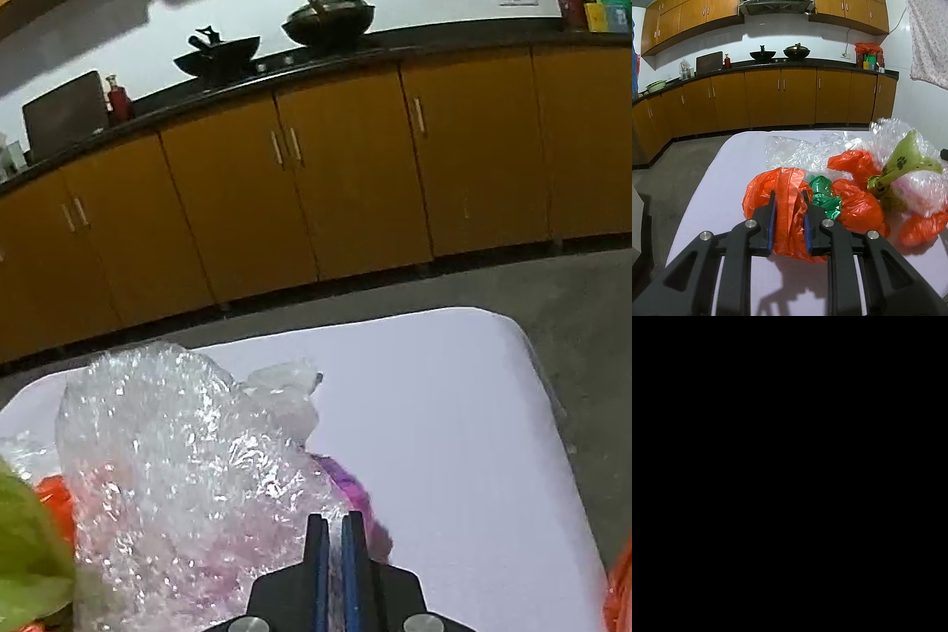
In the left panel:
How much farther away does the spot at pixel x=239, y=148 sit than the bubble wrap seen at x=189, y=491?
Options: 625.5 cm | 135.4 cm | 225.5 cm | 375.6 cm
135.4 cm
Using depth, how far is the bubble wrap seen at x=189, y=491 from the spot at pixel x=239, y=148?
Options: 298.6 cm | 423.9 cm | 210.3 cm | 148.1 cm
148.1 cm
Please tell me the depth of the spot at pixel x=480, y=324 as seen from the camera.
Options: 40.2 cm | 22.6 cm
40.2 cm
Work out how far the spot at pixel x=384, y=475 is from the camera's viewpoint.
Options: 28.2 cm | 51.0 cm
28.2 cm
